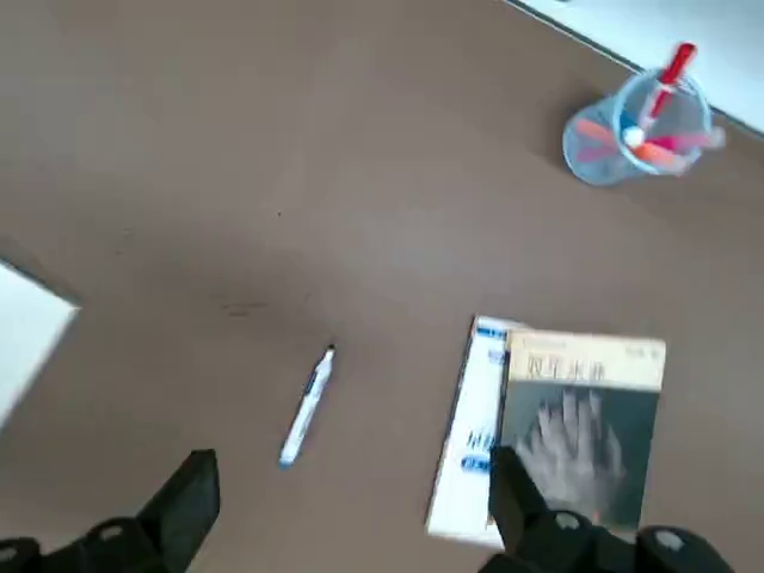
Are my finger tips less than 20 cm off from the marker at (322, 370)? Return a boolean. Answer: False
